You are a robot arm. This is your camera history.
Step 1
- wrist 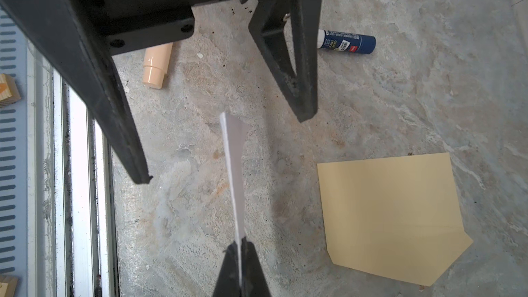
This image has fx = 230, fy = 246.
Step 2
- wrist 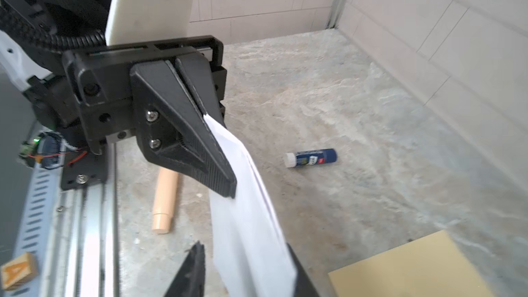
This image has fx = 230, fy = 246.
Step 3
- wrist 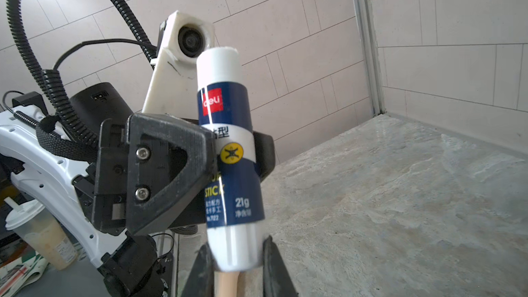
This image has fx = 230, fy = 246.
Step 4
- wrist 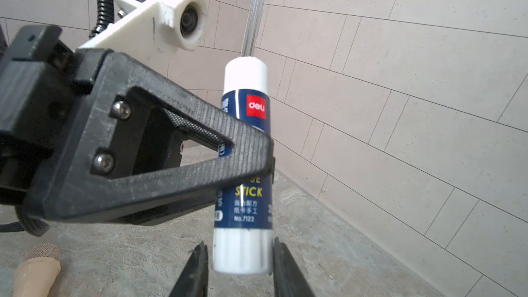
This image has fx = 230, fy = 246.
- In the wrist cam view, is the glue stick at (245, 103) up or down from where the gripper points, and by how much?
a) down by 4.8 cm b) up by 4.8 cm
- b) up by 4.8 cm
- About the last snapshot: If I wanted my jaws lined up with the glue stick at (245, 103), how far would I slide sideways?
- right by 0.4 cm
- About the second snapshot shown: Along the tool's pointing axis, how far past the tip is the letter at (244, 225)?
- 1.5 cm
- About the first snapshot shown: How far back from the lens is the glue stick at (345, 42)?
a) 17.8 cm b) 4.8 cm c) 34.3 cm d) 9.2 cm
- c) 34.3 cm
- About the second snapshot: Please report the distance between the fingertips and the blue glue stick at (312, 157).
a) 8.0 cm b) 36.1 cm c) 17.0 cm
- b) 36.1 cm
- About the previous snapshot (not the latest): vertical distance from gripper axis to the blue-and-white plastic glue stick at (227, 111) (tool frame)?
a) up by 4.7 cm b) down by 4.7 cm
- a) up by 4.7 cm
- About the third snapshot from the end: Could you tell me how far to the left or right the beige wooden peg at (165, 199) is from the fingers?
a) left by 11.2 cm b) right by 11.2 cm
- a) left by 11.2 cm
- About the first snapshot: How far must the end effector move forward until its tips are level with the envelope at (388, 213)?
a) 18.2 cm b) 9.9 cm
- a) 18.2 cm
